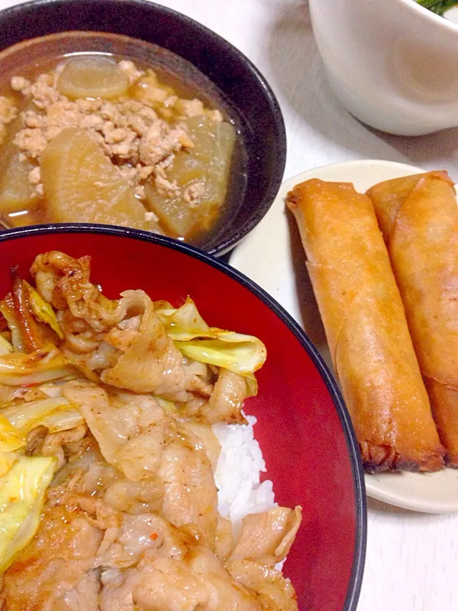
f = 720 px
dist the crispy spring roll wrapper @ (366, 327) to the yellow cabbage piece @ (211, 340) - 63 millimetres
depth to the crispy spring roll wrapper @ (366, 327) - 252 millimetres
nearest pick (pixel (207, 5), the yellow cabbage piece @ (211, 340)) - the yellow cabbage piece @ (211, 340)
